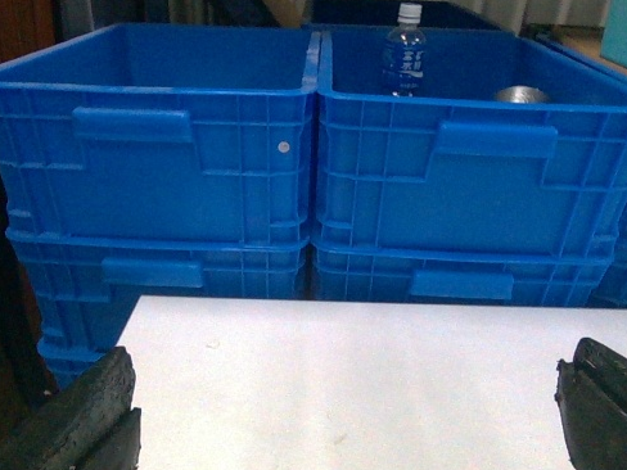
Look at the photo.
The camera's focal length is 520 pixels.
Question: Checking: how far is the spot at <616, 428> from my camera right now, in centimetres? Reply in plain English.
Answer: The spot at <616, 428> appears at a camera distance of 9cm.

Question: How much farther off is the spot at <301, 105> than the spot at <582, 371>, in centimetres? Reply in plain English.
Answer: From the viewpoint, the spot at <301, 105> is farther than the spot at <582, 371> by approximately 36cm.

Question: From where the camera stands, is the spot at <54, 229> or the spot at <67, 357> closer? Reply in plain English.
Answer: In this photo, of the spot at <54, 229> and the spot at <67, 357>, the one closer to the camera is the spot at <54, 229>.

